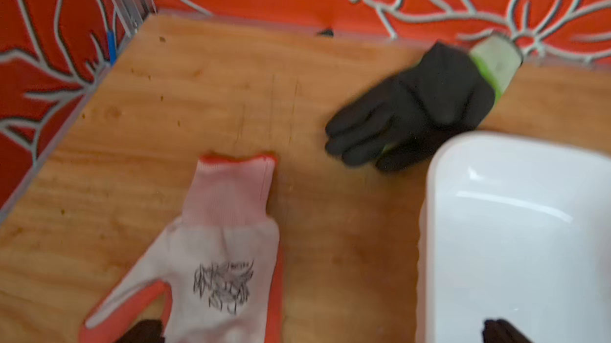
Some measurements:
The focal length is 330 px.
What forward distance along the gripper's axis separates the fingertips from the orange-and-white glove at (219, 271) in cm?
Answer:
Measured along the approach axis, the fingertips are short of the orange-and-white glove at (219, 271) by 10.8 cm.
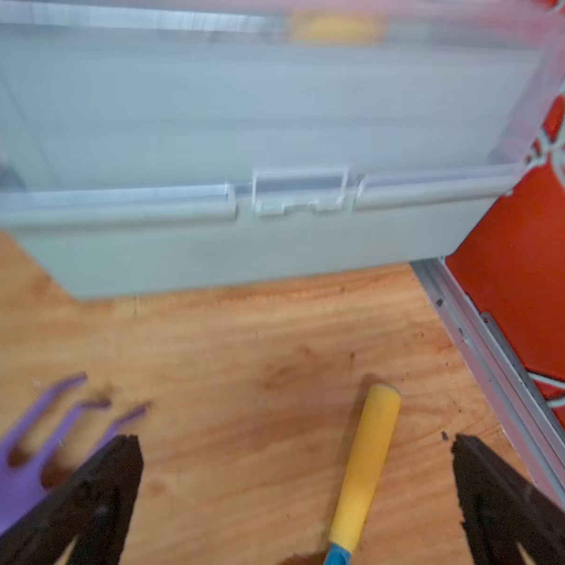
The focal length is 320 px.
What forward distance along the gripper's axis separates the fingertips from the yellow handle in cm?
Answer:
Measured along the approach axis, the fingertips are short of the yellow handle by 7.8 cm.
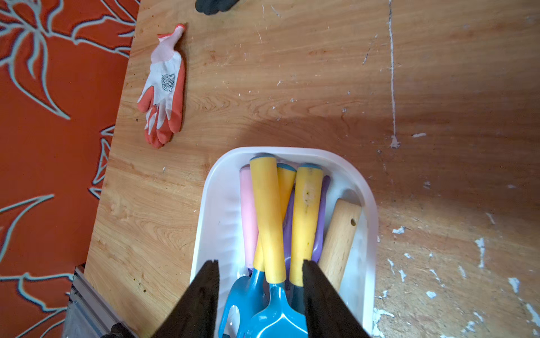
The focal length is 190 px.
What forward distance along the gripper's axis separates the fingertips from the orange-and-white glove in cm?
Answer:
Measured along the approach axis, the fingertips are short of the orange-and-white glove by 30.9 cm.
